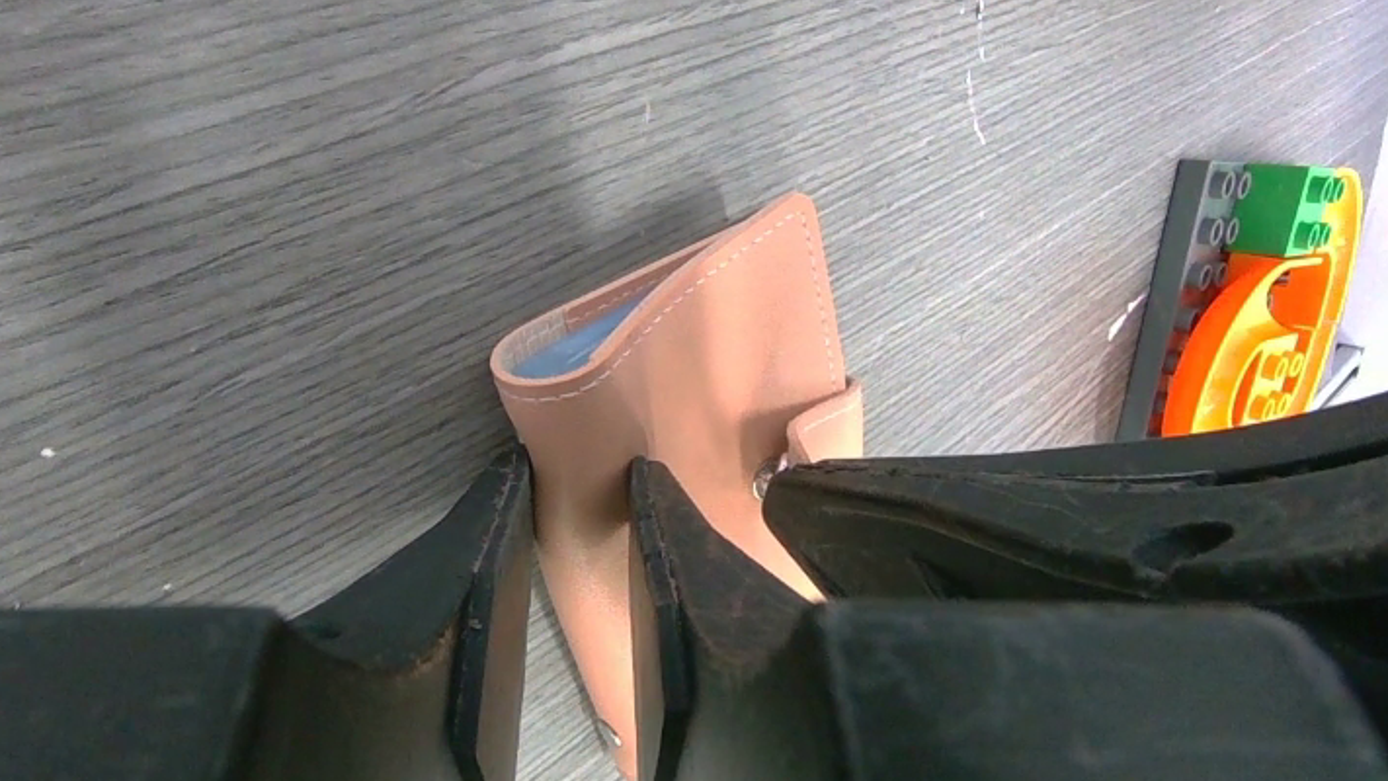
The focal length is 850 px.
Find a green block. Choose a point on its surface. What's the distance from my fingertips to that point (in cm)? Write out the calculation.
Where the fingertips would meet: at (569, 477), depth ≈ 14.9 cm
Green block: at (1291, 190), depth ≈ 29.2 cm
Forward = object depth - fingertip depth = 29.2 - 14.9 = 14.3 cm
Right of the fingertips ≈ 24.9 cm
Down from the fingertips ≈ -8.2 cm
Distance = √(forward² + right² + down²) = √(14.3² + 24.9² + (-8.2)²) = 29.9 cm
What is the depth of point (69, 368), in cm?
10.7
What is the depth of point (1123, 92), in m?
0.256
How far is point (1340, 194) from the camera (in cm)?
30.3
